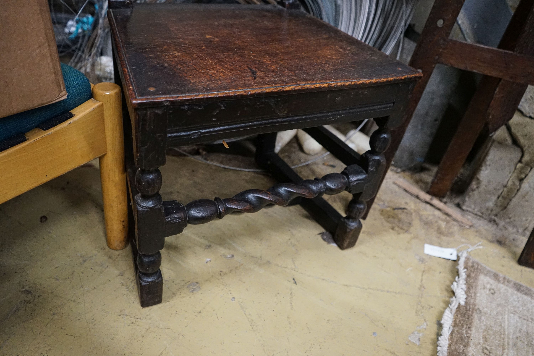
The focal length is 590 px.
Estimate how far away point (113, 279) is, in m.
0.978
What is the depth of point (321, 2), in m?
1.242
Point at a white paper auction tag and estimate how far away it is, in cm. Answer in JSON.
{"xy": [440, 252], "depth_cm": 116.0}
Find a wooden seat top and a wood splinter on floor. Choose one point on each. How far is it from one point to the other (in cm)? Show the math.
Wooden seat top: at (239, 54), depth ≈ 88.4 cm
Wood splinter on floor: at (433, 202), depth ≈ 129.9 cm
Offset in the image plane ≈ 47.6 cm
Depth offset = 129.9 − 88.4 = 41.5 cm
Straight-line distance = √(offset in the image plane² + depth offset²) = √(47.6² + 41.5²) = 63.2 cm
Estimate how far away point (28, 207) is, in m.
1.082
